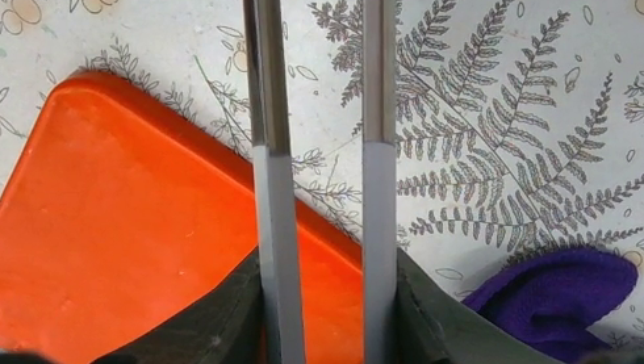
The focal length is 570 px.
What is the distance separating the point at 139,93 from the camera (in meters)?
0.23

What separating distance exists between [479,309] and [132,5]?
0.18 meters

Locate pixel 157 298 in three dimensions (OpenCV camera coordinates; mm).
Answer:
(-82, 59, 285)

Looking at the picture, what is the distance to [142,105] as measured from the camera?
23.2cm

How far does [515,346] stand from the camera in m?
0.08

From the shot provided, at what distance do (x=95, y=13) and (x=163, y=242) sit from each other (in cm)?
10.4

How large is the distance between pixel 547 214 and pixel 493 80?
6.3 centimetres

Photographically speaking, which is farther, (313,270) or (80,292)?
(80,292)

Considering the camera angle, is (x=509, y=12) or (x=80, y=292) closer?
(x=509, y=12)

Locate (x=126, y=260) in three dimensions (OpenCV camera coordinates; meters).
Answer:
(-0.094, 0.038, 0.275)

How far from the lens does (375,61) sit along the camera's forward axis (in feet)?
0.37

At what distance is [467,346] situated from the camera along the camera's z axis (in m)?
0.08

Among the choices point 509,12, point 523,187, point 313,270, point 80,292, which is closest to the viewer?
point 509,12

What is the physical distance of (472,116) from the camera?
0.22m

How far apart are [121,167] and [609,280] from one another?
0.21 m

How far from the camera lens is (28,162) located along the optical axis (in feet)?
0.83

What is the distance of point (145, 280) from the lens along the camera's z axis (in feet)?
0.92

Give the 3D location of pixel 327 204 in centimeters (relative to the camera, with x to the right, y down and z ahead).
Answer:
(0.3, 1.0, 24.7)

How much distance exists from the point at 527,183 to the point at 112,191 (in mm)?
178

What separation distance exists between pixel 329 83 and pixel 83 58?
0.10m

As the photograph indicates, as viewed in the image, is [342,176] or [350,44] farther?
[342,176]

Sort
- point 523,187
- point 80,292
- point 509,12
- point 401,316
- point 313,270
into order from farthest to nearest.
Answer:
point 80,292
point 313,270
point 523,187
point 509,12
point 401,316

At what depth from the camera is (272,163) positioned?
0.354 ft
